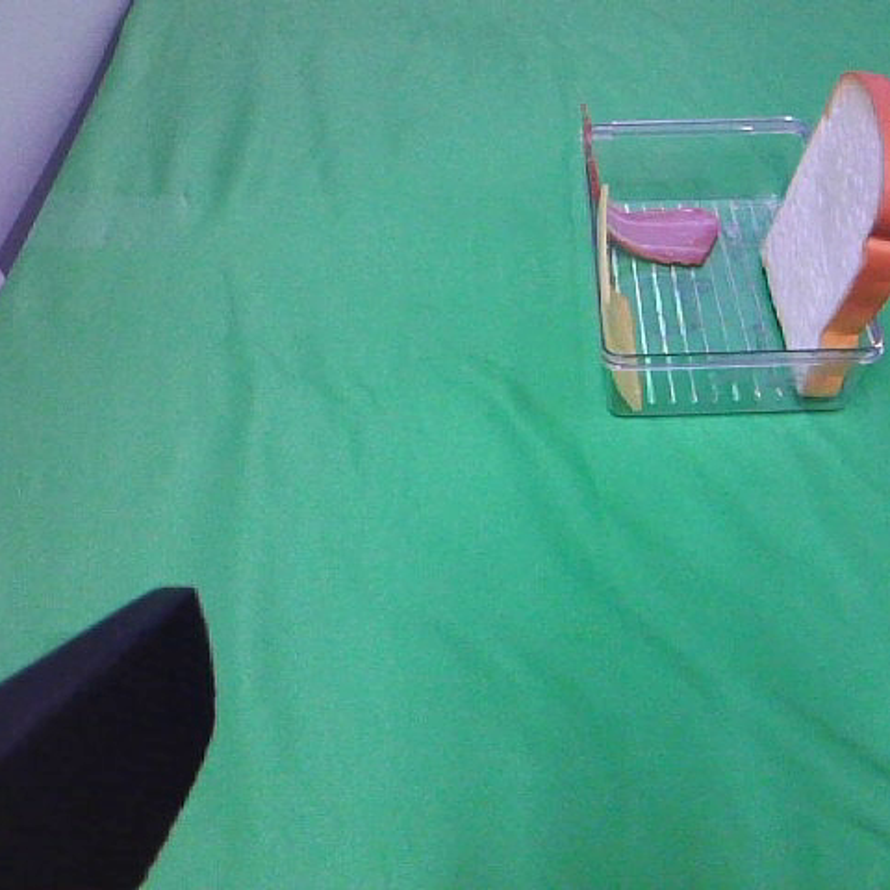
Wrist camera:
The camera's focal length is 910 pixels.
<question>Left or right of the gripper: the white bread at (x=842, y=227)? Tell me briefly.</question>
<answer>Relative to my fingers, the white bread at (x=842, y=227) is on my right.</answer>
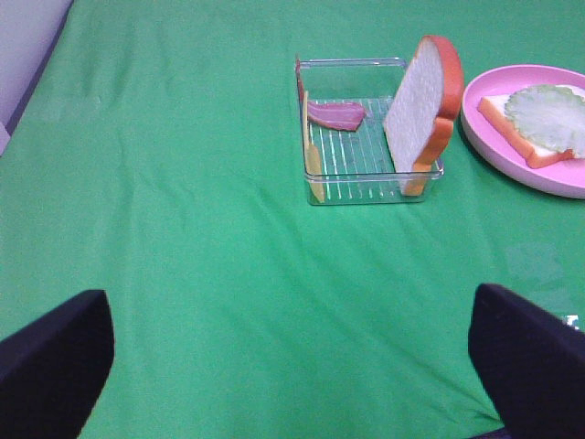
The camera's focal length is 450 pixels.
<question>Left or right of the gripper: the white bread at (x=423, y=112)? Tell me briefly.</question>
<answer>Relative to my fingers, the white bread at (x=423, y=112) is on my right.</answer>
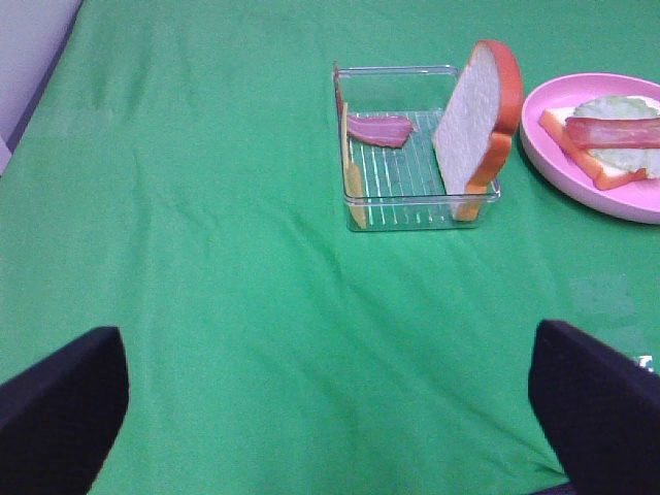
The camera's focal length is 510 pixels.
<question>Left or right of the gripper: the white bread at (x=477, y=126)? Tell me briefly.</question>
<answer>Relative to my fingers, the white bread at (x=477, y=126) is on my right.</answer>
